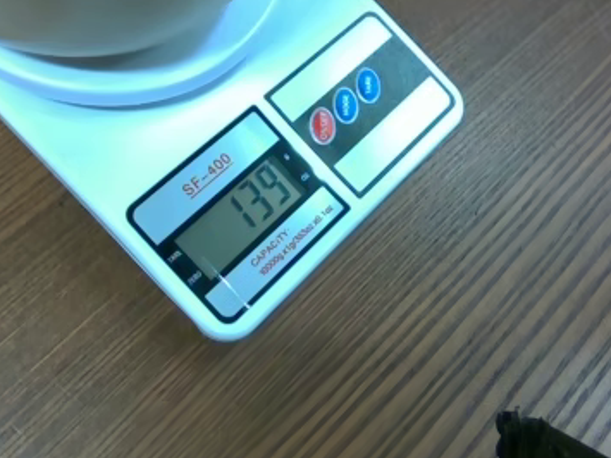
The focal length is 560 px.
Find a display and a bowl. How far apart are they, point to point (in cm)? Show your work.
Display: at (267, 191), depth: about 21.3 cm
Bowl: at (61, 7), depth: about 14.5 cm
Offset across the image: about 7.0 cm
Depth offset = 21.3 - 14.5 = 6.8 cm
Total distance = sqrt(offset across the image^2 + depth offset^2) = sqrt(7.0^2 + 6.8^2) = 9.8 cm
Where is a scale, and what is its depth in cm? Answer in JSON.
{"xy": [229, 140], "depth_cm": 21.4}
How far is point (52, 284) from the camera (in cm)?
21.1
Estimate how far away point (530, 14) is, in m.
0.28
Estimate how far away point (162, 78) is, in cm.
20.4
